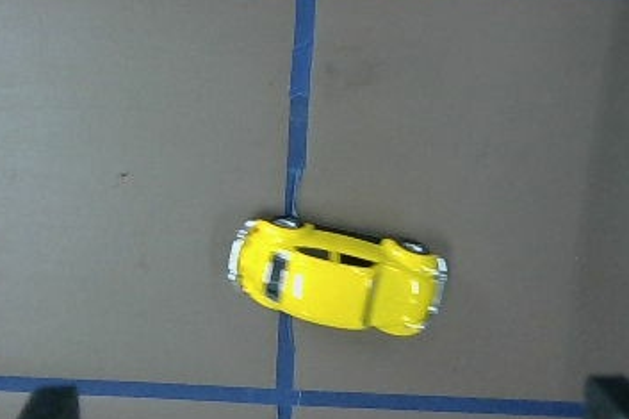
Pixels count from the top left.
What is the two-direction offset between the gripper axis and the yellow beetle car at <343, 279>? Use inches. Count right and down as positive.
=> +1.1, +2.5
